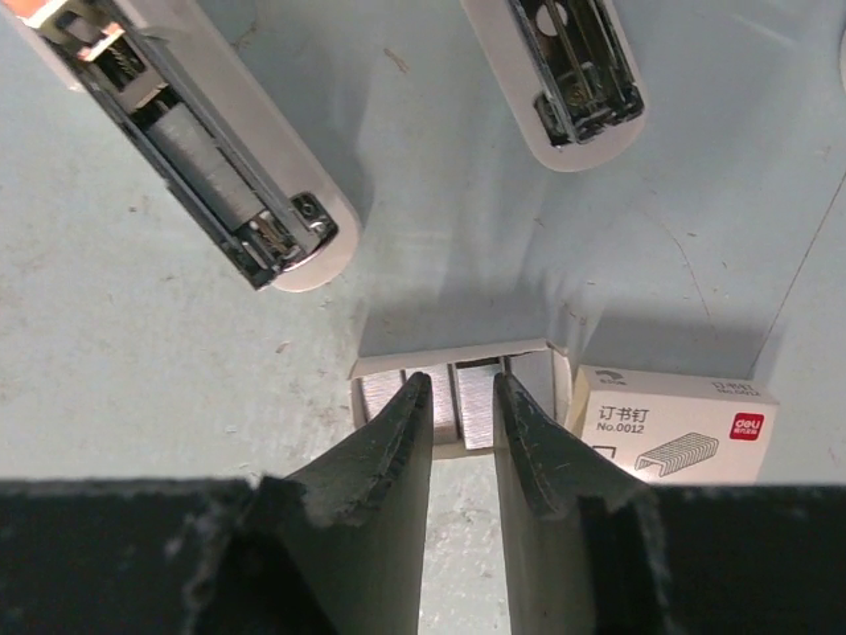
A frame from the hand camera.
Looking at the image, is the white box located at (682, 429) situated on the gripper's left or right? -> right
